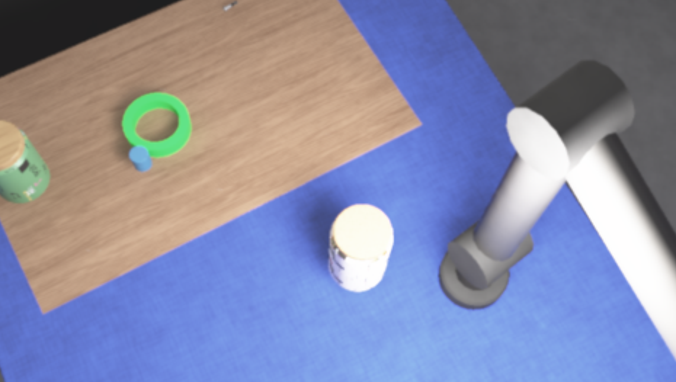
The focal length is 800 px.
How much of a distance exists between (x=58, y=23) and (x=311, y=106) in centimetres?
72.1

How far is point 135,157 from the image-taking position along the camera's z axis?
1255 millimetres

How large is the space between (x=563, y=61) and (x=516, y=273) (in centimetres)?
138.2

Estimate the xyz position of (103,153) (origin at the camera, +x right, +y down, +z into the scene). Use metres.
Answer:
(-0.378, -0.061, 1.295)

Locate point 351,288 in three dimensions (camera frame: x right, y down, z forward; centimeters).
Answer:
(2.0, 14.8, 119.8)

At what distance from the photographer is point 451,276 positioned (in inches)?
46.89

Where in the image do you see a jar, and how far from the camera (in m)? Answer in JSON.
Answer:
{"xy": [7, 161], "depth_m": 1.144}

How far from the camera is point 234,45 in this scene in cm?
138.7

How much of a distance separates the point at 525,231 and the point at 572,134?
265 mm

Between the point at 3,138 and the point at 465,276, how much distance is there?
2.271 ft

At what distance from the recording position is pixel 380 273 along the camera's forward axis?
3.851 ft

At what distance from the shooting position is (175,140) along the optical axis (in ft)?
4.21

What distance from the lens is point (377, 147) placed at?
1.32 metres

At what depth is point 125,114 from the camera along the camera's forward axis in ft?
4.26

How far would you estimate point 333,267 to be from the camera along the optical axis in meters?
1.17
